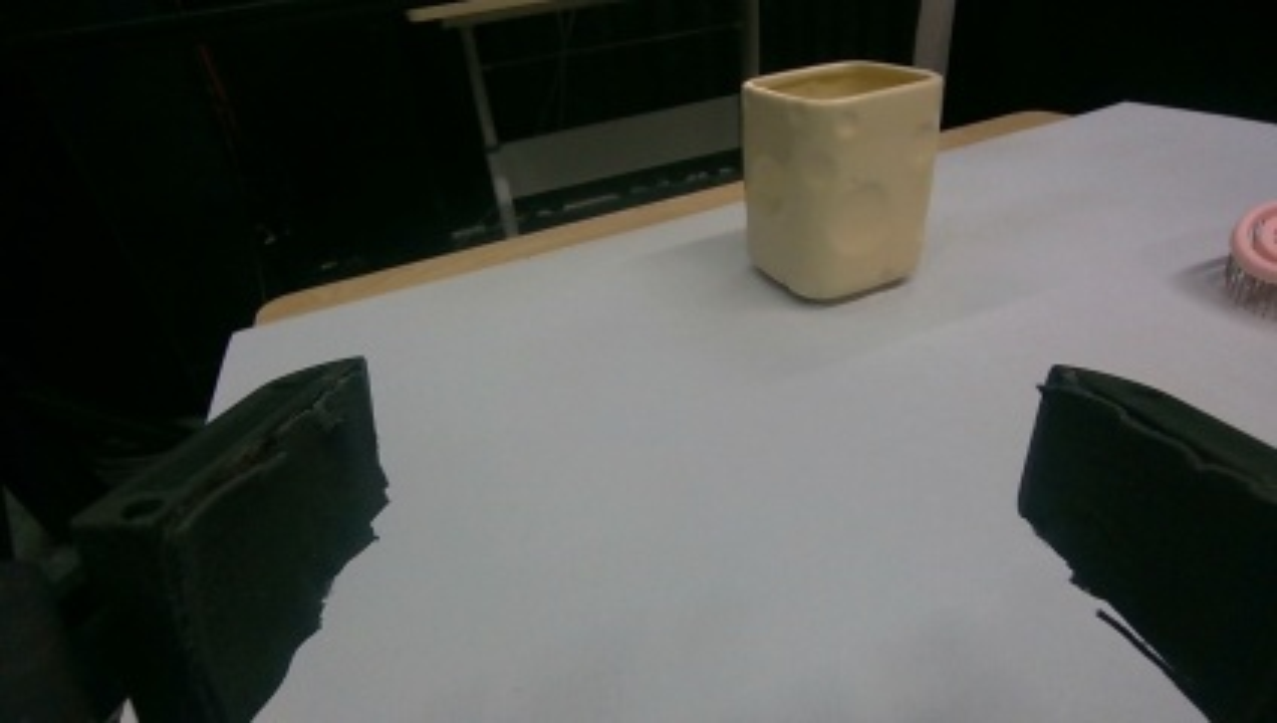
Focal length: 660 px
Hey, how wide's the cup at pixel <841, 170> (mm)? Format: JSON
Answer: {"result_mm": 98}
From the brush at pixel <1257, 254>, how far is the cup at pixel <841, 170> (mm)? Format: JSON
Answer: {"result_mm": 203}
Compute the real length of the cup at pixel <841, 170>. Answer in mm. Format: JSON
Answer: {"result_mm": 139}
depth from camera for the brush at pixel <1257, 254>
Answer in mm. Format: JSON
Answer: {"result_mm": 313}
distance from camera to the cup at pixel <841, 170> (mm)? Format: JSON
Answer: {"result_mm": 321}
